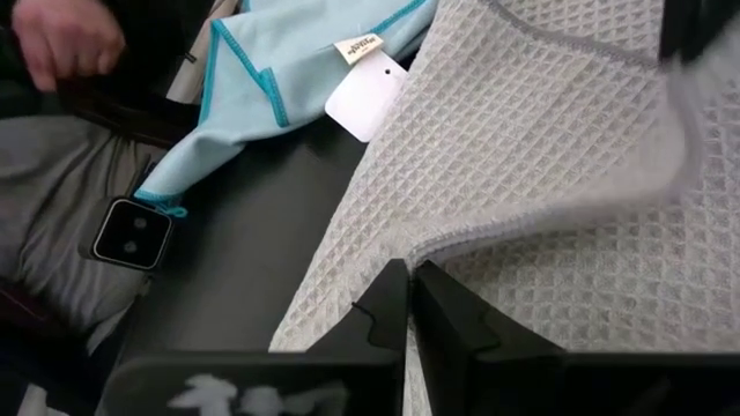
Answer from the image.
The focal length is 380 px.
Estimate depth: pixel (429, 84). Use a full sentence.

Along the camera's viewing axis, pixel (429, 84) is 17.9 centimetres out.

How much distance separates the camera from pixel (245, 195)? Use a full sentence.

Pixel (245, 195) is at a depth of 26.5 centimetres.

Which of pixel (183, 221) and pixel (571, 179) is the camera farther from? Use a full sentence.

Of the pair pixel (183, 221) and pixel (571, 179), the one farther out is pixel (183, 221).

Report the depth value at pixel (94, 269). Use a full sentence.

The distance between the lens and pixel (94, 269) is 62.6 centimetres.

